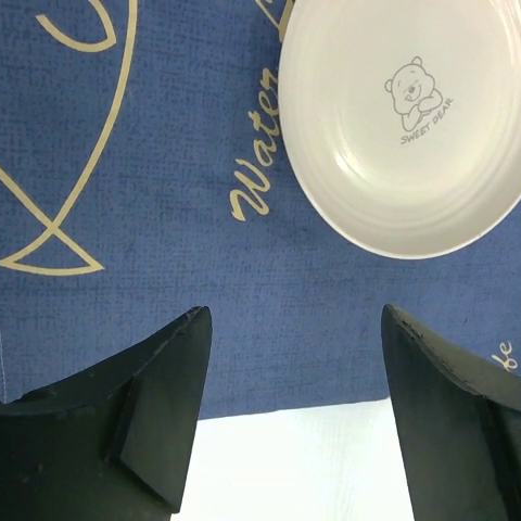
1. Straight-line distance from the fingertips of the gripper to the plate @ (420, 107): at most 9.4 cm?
No.
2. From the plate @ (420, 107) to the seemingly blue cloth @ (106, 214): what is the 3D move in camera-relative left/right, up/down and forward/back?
Left: 18.1 cm / down: 7.3 cm / back: 4.3 cm.
